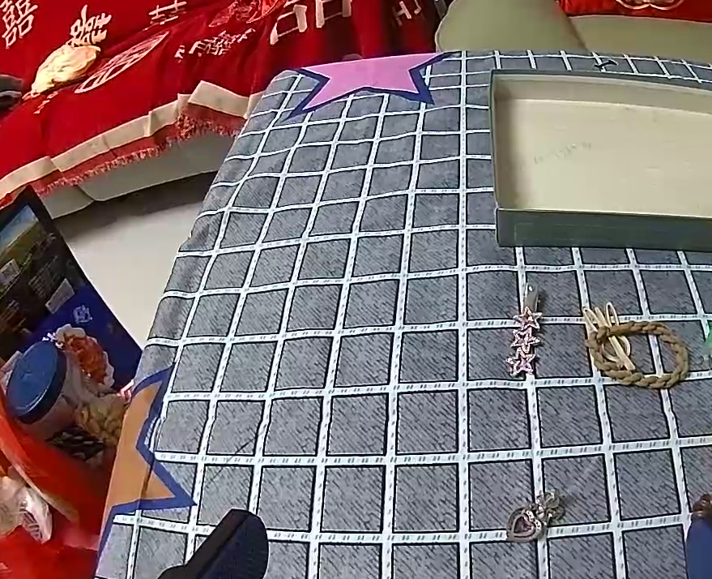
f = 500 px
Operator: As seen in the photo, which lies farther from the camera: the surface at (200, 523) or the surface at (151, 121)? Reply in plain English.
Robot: Between the surface at (151, 121) and the surface at (200, 523), the one that lies farther from the camera is the surface at (151, 121).
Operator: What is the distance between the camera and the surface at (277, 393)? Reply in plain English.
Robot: Seen from the camera, the surface at (277, 393) lies at a depth of 29.9 centimetres.
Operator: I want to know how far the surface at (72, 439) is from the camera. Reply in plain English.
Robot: The scene depth at the surface at (72, 439) is 47.9 centimetres.
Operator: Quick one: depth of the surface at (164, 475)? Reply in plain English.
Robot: The range from the camera to the surface at (164, 475) is 28.1 centimetres.
